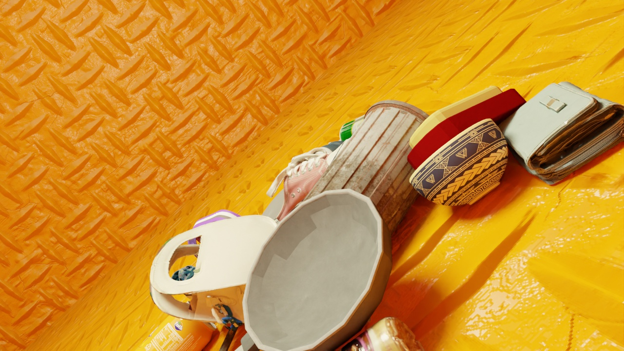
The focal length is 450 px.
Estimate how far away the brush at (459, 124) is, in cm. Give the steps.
Edges: (407, 157), (521, 95)
True size across the line of sight ≈ 15.8 cm
Size in pixels = √((521 - 407)² + (157 - 95)²) = 130 px
Distance from the camera = focal length × true size / size in pixels = 450 × 15.8 / 130 = 54.7 cm
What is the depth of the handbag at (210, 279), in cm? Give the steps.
Edges: (155, 303), (276, 222)
True size across the line of sight ≈ 22.6 cm
Size in pixels = √((276 - 155)² + (303 - 222)²) = 146 px
Distance from the camera = focal length × true size / size in pixels = 450 × 22.6 / 146 = 69.7 cm
